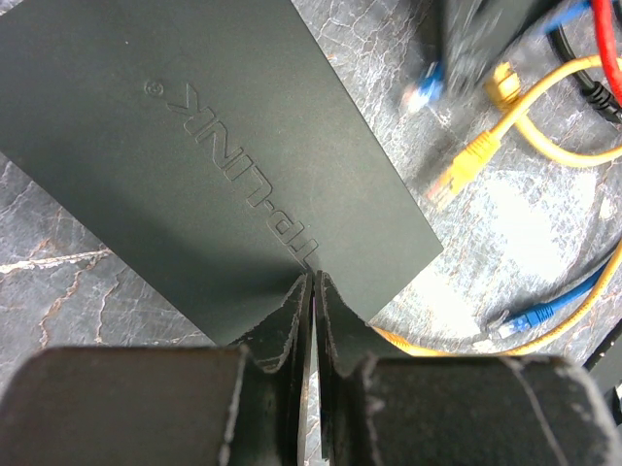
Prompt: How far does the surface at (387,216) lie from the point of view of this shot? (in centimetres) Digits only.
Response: 15.9

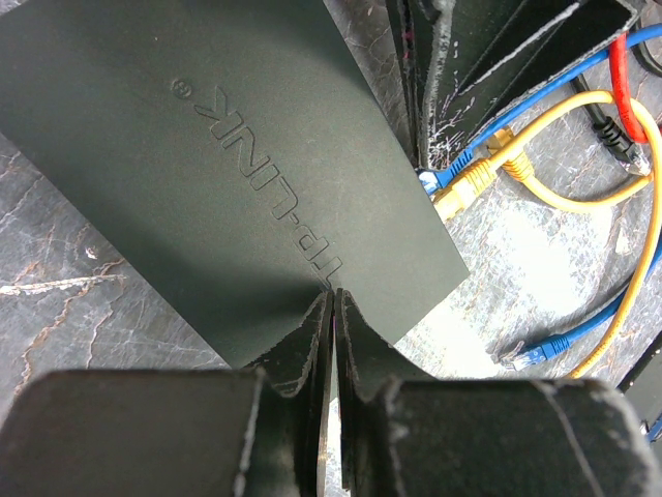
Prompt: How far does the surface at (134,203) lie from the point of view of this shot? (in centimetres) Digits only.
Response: 12.1

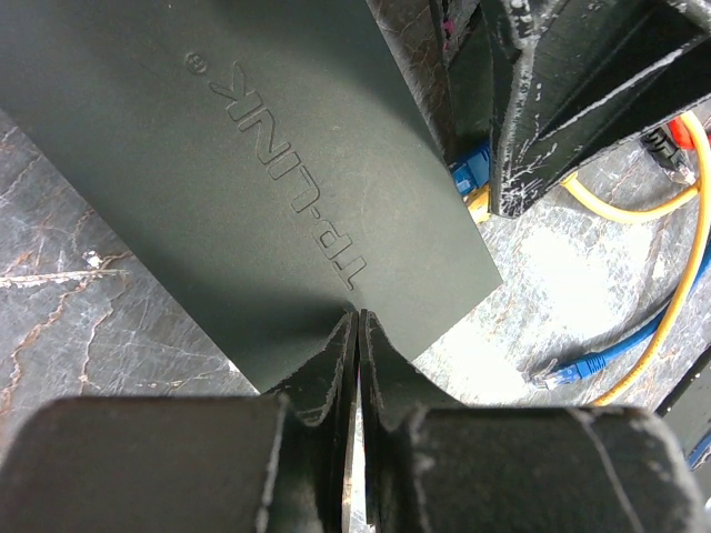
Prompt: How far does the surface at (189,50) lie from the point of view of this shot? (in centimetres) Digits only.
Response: 11.6

